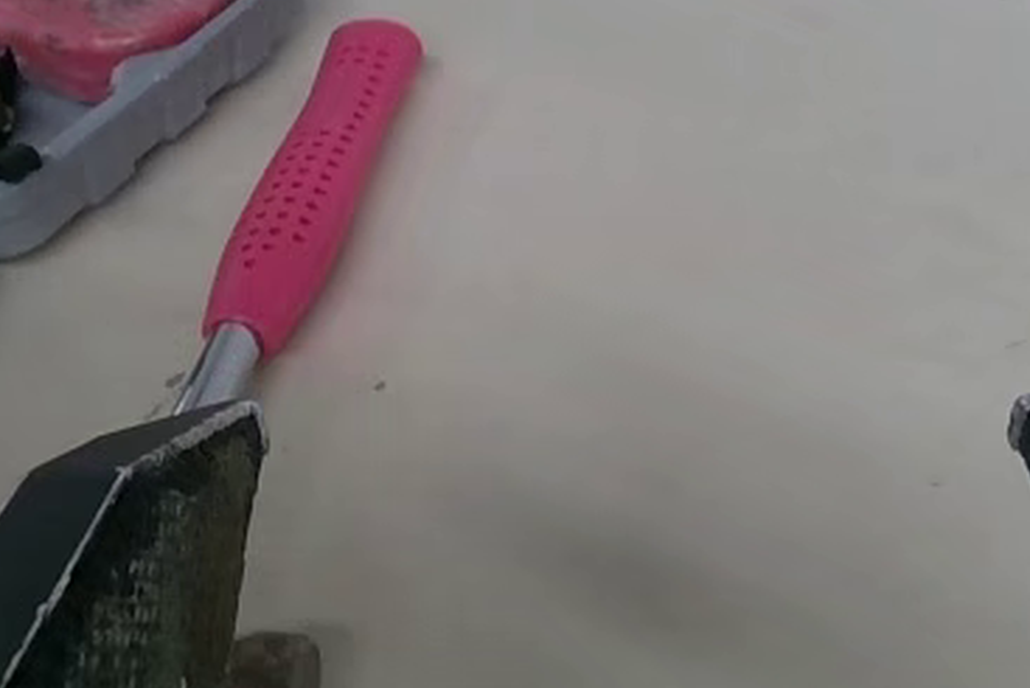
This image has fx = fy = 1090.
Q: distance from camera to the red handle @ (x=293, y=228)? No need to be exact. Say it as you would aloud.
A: eight inches
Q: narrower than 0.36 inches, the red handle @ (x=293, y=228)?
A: no
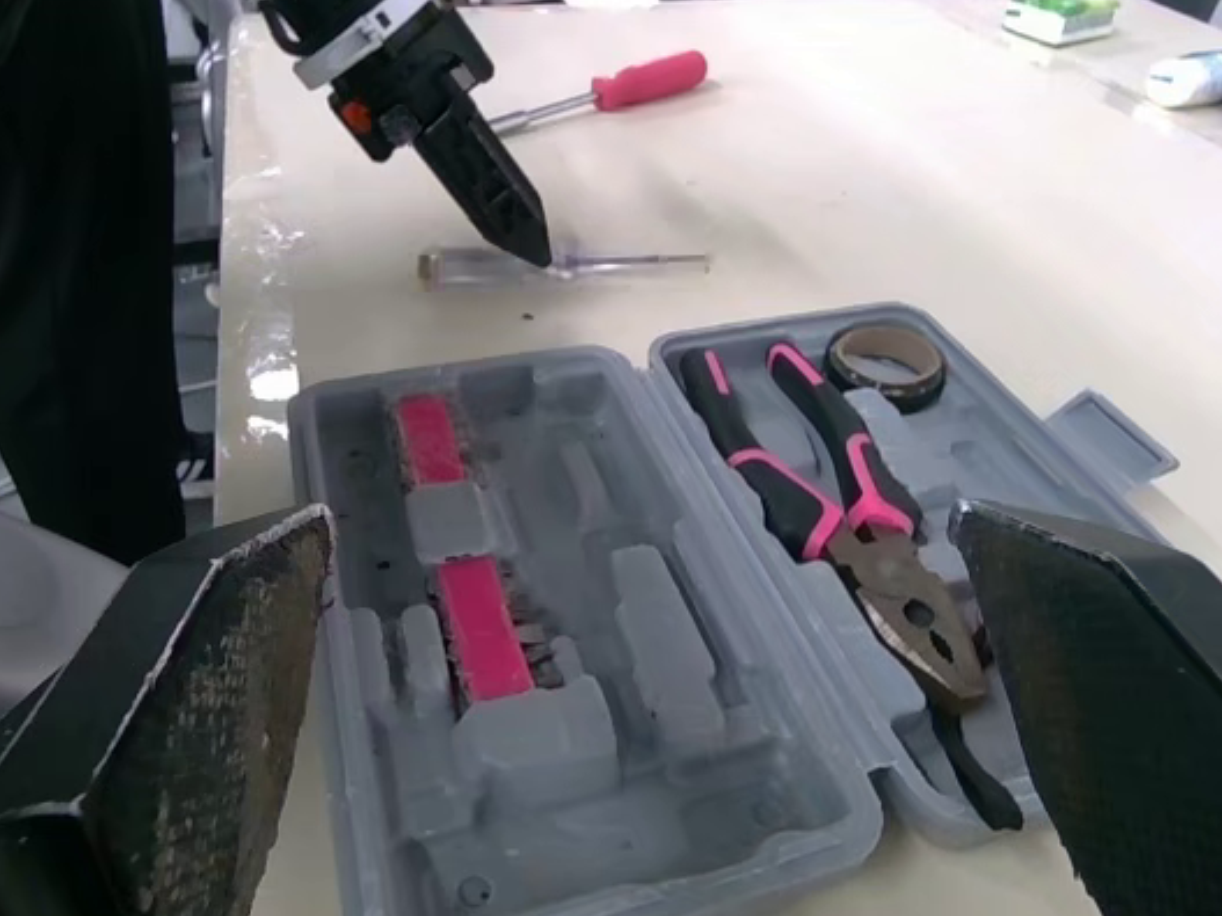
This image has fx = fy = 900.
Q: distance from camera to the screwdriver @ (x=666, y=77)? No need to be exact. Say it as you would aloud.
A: twenty-two inches
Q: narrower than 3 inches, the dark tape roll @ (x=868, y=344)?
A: yes
